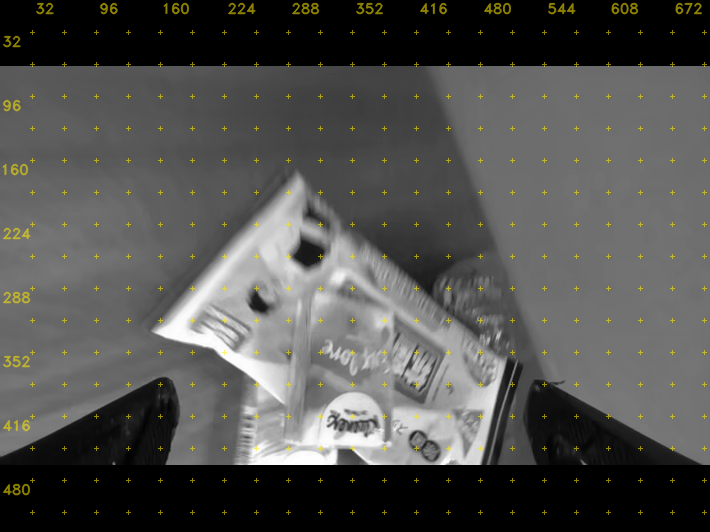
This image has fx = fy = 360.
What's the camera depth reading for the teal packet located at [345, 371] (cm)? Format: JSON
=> {"result_cm": 18.4}
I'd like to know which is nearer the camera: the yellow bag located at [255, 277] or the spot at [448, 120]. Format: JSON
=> {"result": "yellow bag located at [255, 277]"}
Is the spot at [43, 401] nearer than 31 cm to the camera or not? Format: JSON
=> {"result": true}
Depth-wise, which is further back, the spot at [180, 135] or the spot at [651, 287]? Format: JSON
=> {"result": "spot at [651, 287]"}
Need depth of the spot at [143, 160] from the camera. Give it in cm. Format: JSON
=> {"result_cm": 21.4}
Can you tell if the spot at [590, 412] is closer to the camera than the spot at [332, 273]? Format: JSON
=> {"result": true}
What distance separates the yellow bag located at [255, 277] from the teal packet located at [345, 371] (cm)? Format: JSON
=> {"result_cm": 7.6}
